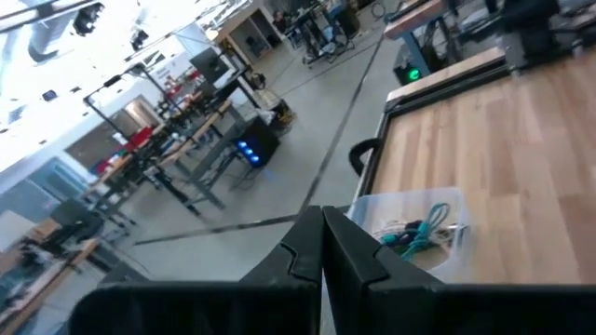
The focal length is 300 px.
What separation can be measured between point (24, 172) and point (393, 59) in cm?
518.5

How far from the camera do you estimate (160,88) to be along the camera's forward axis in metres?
4.727

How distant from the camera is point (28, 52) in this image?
4.228 m

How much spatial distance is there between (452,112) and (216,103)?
3808mm

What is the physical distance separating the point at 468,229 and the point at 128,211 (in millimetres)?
5456

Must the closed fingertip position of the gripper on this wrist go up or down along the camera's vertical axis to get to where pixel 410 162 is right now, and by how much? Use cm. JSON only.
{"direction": "up", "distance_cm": 3.7}

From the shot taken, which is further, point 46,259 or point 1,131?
point 1,131

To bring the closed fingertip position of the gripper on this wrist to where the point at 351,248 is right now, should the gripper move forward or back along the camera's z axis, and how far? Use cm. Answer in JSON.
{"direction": "back", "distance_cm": 3.5}

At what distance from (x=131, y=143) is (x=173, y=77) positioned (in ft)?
4.851

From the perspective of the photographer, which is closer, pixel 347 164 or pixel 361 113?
pixel 347 164

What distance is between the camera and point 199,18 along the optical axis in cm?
532.1

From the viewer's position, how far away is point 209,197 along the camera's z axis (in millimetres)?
3499

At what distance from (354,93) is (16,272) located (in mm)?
3816

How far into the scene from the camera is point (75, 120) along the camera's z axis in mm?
4469

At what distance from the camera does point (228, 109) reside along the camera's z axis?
413.1 cm

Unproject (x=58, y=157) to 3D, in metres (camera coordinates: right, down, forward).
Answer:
(-3.450, -0.176, 4.252)

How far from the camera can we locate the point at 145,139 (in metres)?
4.004

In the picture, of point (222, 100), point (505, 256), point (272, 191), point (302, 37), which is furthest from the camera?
point (302, 37)

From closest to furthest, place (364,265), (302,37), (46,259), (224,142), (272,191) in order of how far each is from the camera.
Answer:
(364,265) → (46,259) → (272,191) → (224,142) → (302,37)

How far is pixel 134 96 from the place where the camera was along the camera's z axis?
15.244 feet

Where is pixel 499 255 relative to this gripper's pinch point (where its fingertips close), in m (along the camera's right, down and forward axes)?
(0.266, 0.099, 0.303)

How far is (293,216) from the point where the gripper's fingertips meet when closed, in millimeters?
2459

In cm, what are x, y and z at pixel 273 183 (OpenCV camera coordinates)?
(-29.2, 15.1, 331.2)

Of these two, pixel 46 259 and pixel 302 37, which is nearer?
pixel 46 259

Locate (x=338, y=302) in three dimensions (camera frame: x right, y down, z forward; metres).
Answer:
(0.011, 0.039, 0.088)

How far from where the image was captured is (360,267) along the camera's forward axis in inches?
2.61

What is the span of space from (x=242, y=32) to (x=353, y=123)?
11.924ft
